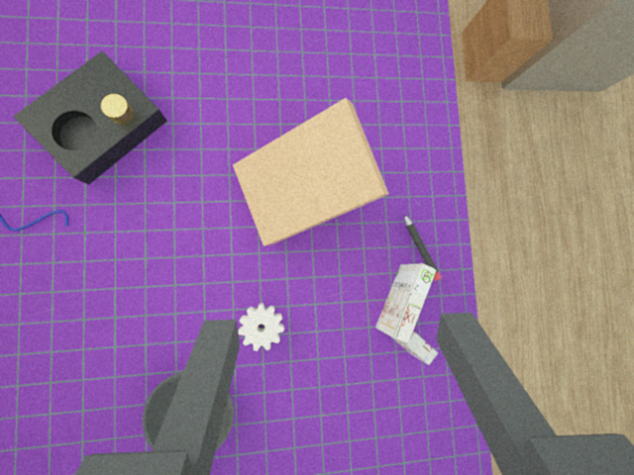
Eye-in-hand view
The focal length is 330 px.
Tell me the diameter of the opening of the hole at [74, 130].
Approximately 2 inches.
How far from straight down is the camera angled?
Approximately 9°.
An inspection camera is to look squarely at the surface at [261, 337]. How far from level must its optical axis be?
Approximately 89°.
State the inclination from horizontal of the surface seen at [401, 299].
Approximately 90°.
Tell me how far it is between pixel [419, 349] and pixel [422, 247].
Approximately 5 inches.
